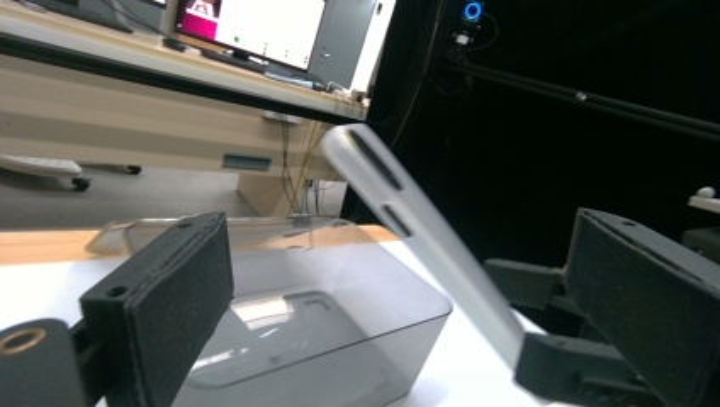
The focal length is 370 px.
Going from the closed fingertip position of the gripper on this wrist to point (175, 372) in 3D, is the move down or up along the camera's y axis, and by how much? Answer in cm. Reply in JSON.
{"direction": "down", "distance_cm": 2.4}

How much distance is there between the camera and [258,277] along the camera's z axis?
399 millimetres

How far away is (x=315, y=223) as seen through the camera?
0.403 meters

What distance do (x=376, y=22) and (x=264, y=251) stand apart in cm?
404.0

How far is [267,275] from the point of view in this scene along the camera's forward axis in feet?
1.327

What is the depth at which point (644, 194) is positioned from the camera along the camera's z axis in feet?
3.320

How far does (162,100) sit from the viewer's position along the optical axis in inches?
49.78

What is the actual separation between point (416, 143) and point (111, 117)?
111.4 cm

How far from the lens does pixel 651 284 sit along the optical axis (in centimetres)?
6.9

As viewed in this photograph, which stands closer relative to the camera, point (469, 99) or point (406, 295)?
point (406, 295)

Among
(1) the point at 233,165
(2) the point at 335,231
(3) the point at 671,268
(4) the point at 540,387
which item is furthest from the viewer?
(1) the point at 233,165

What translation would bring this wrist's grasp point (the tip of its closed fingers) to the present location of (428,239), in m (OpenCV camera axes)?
(0.016, 0.006, 0.027)

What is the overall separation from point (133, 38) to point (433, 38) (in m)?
1.048

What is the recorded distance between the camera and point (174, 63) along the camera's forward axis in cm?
121.1

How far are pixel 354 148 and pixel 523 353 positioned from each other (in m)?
0.102

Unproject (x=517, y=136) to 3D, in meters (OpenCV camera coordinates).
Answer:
(0.550, -0.237, 1.296)

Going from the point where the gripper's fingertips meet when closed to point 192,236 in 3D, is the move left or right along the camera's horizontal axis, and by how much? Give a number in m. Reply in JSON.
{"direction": "left", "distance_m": 0.046}

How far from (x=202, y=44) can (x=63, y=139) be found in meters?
0.672

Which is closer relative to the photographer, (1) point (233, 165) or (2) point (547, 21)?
(2) point (547, 21)

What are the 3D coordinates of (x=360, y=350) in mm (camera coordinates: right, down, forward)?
(0, 97, 243)

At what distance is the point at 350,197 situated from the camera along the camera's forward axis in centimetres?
168.6

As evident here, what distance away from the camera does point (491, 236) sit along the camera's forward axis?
1.369 m

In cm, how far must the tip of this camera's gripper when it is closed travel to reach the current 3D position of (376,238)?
60.0

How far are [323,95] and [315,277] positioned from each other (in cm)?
125.3

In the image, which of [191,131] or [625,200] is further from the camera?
[191,131]

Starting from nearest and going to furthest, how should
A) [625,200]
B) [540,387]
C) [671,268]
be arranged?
[671,268], [540,387], [625,200]

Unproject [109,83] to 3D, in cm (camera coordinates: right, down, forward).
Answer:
(-79.5, -37.9, 115.5)
